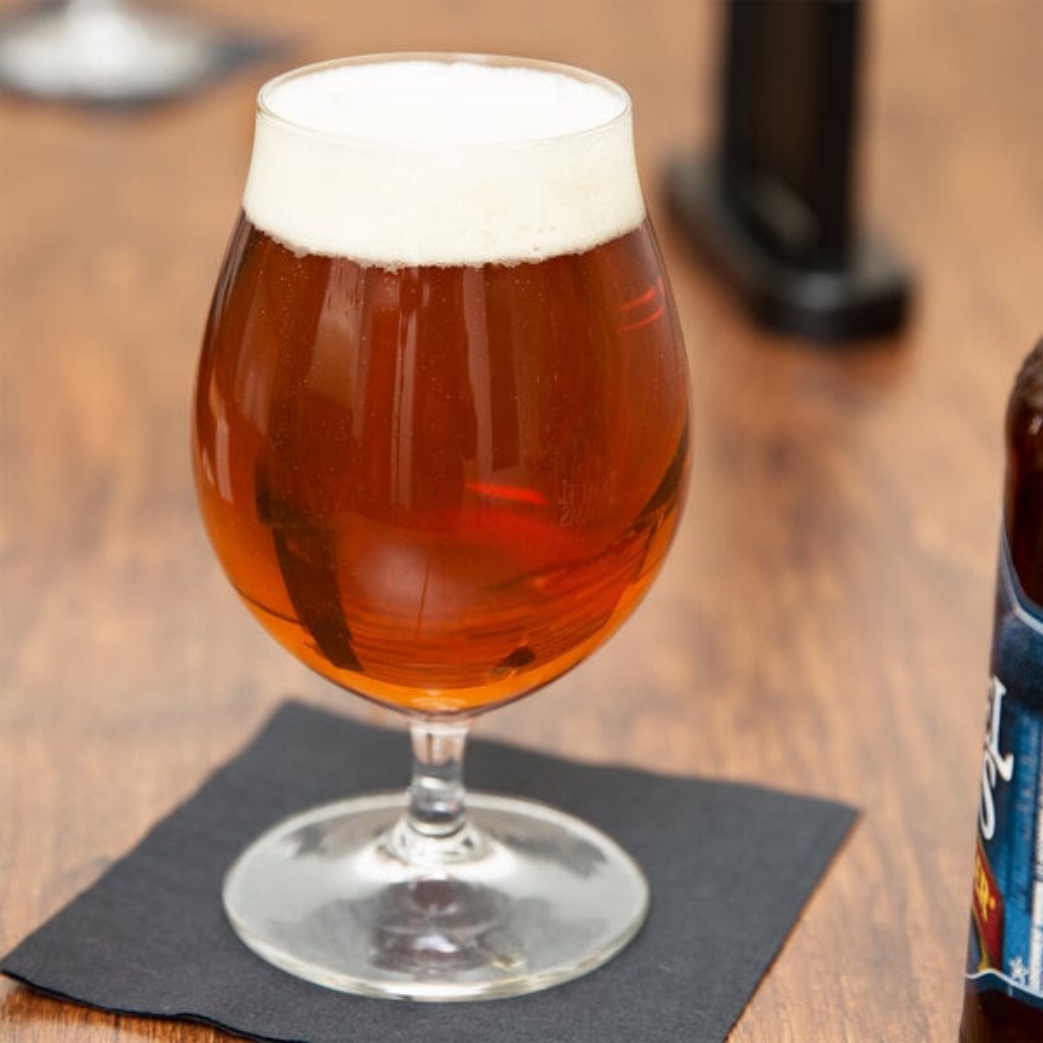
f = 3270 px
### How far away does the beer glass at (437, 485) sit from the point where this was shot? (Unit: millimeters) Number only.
530

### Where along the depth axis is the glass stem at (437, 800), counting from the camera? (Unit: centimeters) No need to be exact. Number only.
60

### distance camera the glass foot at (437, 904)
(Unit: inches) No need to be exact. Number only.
23

